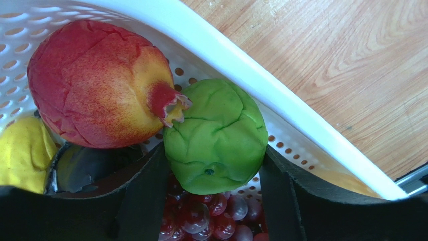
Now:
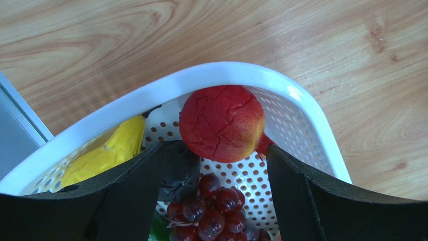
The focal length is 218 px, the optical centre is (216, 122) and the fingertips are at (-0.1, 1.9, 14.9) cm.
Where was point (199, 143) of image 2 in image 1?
[62, 132]
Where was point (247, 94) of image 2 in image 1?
[98, 30]
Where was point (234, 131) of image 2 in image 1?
[81, 99]
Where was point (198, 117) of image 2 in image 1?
[35, 97]
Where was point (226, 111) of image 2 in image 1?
[58, 72]
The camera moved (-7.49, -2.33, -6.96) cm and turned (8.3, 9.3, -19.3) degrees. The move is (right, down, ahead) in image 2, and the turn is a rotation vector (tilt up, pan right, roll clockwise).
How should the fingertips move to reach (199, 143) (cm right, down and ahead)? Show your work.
In image 1: (62, 132)
Lens distortion: small
With the camera's turn undone = (62, 132) rotated by (-8.3, -9.3, 19.3) degrees = (3, 101)
Shift in x = 3 - 199 = -196 px
Pixels from centre = 3 - 216 = -213 px
Depth = (focal length * move right - pixels from centre * move ahead) / shift = (218 * (-7.49) - (-213) * (-6.96)) / (-196) = (-1632.82 - 1482.48) / (-196) = -3115.3 / (-196) = 15.9 cm
Right of the camera = (x - centre x) * depth / focal length = (199 - 216) * 15.9 / 218 = -1.2 cm
Down from the camera = (y - centre y) * depth / focal length = (143 - 122) * 15.9 / 218 = 1.5 cm
From the fingertips = (right, down, depth) - fingertips = (-1.2, 1.5, 15.9) - (-0.1, 1.9, 14.9) = (-1.1, -0.4, 1.0) cm
Would closing now pinch that exact spot? maybe
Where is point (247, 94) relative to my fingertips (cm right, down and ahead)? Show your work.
In image 1: (98, 30)
Lens distortion: small
With the camera's turn undone = (98, 30) rotated by (-8.3, -9.3, 19.3) degrees = (92, 18)
Shift in x = 92 - 247 = -155 px
Pixels from centre = 92 - 216 = -124 px
Depth = (focal length * move right - pixels from centre * move ahead) / shift = (218 * (-7.49) - (-124) * (-6.96)) / (-155) = (-1632.82 - 863.04) / (-155) = -2495.86 / (-155) = 16.1 cm
Right of the camera = (x - centre x) * depth / focal length = (247 - 216) * 16.1 / 218 = 2.3 cm
Down from the camera = (y - centre y) * depth / focal length = (94 - 122) * 16.1 / 218 = -2.1 cm
From the fingertips = (right, down, depth) - fingertips = (2.3, -2.1, 16.1) - (-0.1, 1.9, 14.9) = (2.4, -4.0, 1.2) cm
Would closing now pinch that exact spot? no
